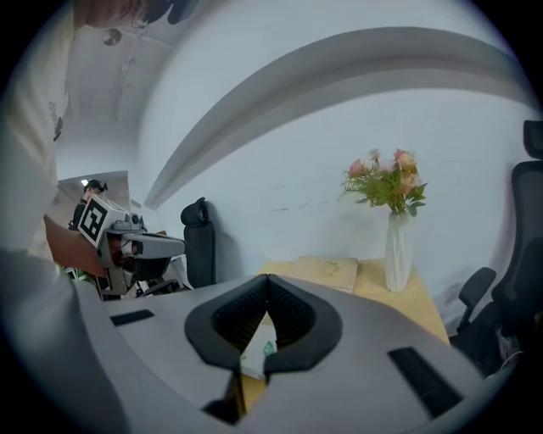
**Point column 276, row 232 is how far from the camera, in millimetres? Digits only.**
595

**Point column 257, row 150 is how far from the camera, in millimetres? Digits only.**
549

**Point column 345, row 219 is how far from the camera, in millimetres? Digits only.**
428

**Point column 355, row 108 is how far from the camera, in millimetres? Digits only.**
319

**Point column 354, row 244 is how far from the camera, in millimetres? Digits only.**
426

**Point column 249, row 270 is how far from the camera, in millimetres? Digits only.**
755

